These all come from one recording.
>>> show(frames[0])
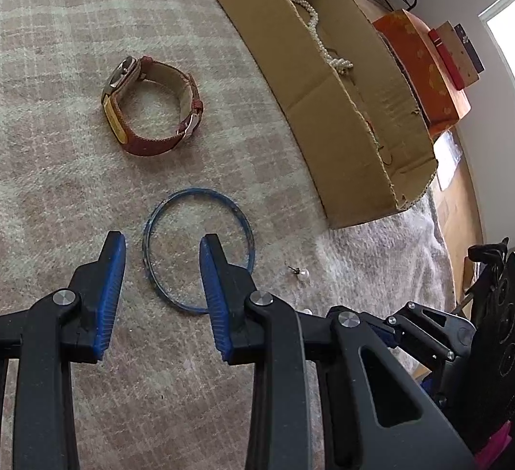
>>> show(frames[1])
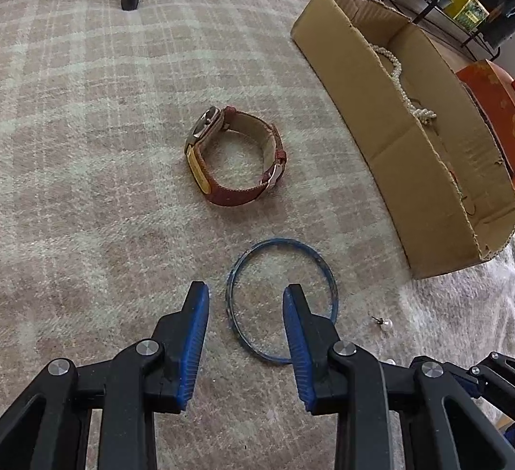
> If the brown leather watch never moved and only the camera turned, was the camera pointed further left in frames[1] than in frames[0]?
yes
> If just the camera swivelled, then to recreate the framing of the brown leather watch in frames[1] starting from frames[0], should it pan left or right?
left
